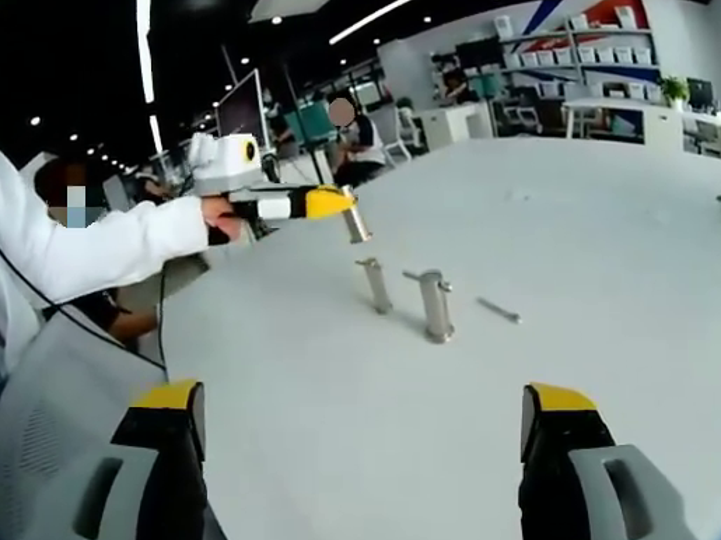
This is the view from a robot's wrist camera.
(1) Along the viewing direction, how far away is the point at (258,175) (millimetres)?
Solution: 334
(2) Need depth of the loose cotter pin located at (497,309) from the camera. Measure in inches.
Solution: 10.5
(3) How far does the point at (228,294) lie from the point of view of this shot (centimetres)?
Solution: 46.2
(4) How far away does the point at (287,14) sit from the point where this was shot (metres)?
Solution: 2.514
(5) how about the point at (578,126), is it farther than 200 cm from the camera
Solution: Yes
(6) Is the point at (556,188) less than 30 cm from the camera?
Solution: No
